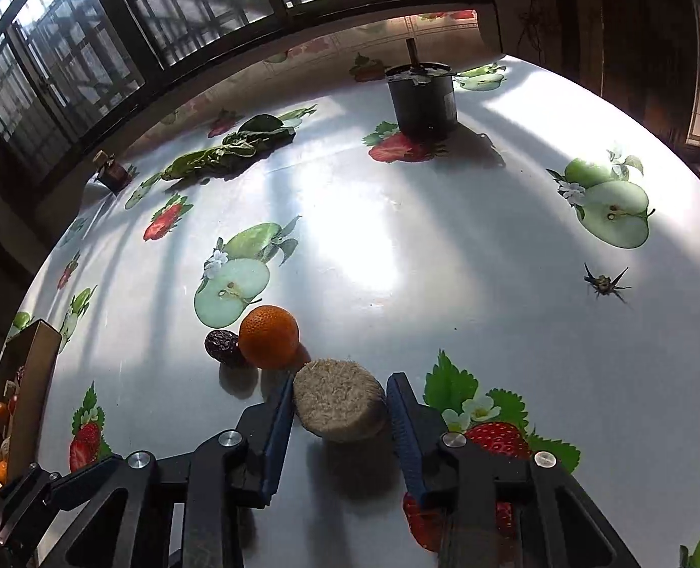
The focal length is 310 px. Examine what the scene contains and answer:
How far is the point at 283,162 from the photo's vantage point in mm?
289

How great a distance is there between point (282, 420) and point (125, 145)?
60.55 inches

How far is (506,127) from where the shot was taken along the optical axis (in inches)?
9.14

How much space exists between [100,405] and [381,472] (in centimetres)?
21.5

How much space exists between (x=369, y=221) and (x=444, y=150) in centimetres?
10.1

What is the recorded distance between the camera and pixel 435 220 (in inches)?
7.27

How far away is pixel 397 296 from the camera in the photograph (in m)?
0.158

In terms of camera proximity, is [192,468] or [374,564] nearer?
[192,468]

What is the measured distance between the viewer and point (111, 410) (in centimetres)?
16.3

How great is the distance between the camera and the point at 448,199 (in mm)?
193

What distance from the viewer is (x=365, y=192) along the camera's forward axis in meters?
0.220

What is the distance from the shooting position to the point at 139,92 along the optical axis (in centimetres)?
96.8

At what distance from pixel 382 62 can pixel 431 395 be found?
1.629ft

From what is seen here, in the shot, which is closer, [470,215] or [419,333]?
[419,333]

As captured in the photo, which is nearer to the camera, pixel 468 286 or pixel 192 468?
pixel 192 468

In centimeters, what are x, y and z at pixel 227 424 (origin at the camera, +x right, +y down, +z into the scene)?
(-6.3, 7.2, 13.9)

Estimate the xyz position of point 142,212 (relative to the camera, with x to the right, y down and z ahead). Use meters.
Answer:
(-0.283, -0.103, 0.350)
